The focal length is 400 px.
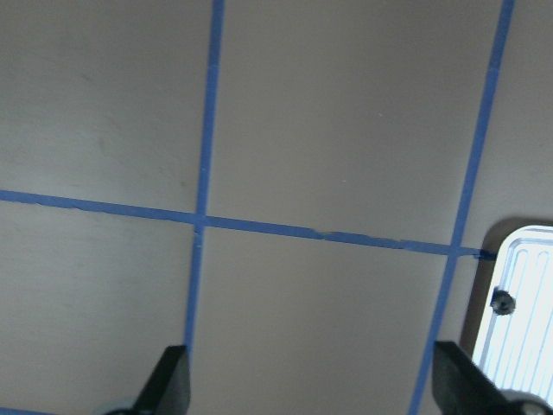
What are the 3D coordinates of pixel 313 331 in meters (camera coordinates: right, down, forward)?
(0.035, 0.123, 0.399)

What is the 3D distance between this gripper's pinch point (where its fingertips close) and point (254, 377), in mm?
280

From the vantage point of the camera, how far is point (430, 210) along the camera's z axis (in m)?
0.368

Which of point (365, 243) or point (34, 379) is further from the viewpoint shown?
point (34, 379)

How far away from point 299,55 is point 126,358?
33.9cm

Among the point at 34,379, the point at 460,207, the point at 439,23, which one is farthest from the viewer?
the point at 34,379

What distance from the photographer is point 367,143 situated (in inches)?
14.02

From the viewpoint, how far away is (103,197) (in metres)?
0.372

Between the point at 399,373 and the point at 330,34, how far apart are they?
1.083ft

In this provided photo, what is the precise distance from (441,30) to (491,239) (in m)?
0.191

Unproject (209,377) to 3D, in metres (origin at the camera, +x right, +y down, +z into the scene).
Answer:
(-0.071, 0.175, 0.413)

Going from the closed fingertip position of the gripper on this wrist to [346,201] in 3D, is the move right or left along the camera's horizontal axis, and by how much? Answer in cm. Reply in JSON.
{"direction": "right", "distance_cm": 5.1}

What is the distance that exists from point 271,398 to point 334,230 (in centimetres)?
19.1

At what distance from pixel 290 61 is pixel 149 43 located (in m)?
0.120

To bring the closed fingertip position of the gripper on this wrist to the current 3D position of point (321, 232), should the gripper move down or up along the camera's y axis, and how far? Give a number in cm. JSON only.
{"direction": "up", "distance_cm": 3.5}

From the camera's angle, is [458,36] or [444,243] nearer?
[458,36]

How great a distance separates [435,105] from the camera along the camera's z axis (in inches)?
13.67

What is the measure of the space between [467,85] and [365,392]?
31.1 cm

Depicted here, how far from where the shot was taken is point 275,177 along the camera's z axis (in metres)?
0.365

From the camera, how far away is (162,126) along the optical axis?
0.356m

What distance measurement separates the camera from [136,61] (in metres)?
0.344

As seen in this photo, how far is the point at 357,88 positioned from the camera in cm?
34.5

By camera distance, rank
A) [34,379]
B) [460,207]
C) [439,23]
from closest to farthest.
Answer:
[439,23] < [460,207] < [34,379]

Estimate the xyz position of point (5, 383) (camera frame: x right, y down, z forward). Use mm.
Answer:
(-289, 186, 421)

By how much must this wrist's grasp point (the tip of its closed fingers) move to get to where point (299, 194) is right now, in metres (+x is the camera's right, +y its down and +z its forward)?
(0.008, -0.070, 0.207)

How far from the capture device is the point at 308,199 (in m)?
0.368

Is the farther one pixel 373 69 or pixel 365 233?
pixel 365 233
